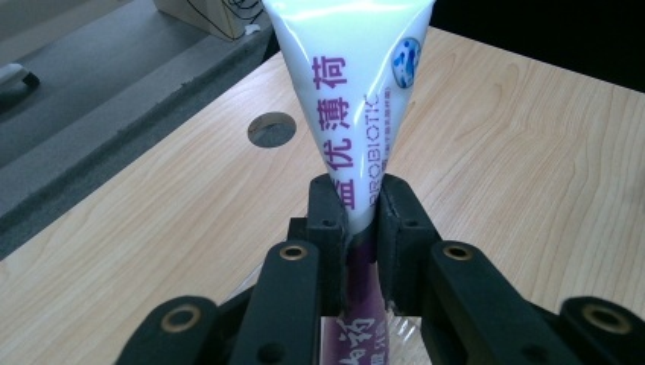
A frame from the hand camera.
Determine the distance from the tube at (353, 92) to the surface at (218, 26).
Roughly 1.599 metres in a straight line.
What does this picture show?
A black two-jawed gripper is squeezing a white and purple tube with Chinese writing on it, above a light wood-grain table.
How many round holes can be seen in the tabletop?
One hole
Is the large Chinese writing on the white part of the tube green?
No, the large Chinese writing on the white part is purple.
